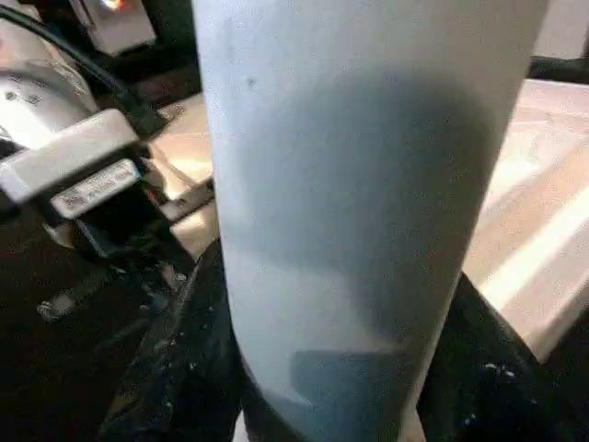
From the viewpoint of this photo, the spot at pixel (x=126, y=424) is 0.053m away.
